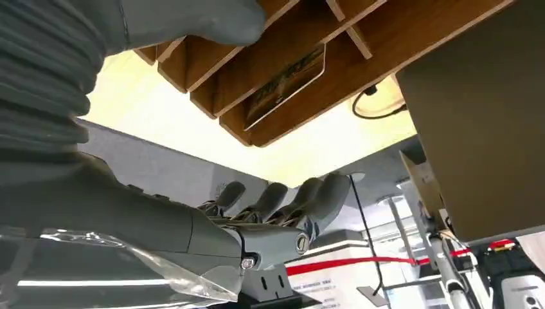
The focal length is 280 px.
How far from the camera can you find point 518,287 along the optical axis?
1.242 meters

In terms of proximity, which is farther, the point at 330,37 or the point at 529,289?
the point at 529,289

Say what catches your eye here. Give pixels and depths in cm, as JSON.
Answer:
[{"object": "box", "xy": [398, 38], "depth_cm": 15.7}, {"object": "card", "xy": [283, 86], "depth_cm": 16.2}]

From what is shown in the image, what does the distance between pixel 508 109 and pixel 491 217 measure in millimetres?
101

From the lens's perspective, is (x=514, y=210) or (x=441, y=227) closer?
(x=514, y=210)

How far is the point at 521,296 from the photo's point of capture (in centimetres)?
122.7

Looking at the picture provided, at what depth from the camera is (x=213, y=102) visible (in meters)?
0.203

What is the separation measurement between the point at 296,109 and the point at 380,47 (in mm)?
65

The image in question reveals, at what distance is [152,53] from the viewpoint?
176mm

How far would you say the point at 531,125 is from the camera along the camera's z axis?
0.662 ft

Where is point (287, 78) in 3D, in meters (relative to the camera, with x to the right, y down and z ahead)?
(0.009, -0.045, 0.164)

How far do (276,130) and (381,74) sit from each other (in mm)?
79

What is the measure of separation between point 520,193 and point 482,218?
2.7 cm

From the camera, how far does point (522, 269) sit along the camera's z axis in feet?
4.119

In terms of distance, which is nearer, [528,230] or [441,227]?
[528,230]

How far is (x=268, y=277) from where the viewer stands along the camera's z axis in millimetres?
1069

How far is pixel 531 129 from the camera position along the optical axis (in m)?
0.200

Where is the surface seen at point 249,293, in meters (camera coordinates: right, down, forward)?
(-0.083, 0.484, 0.973)
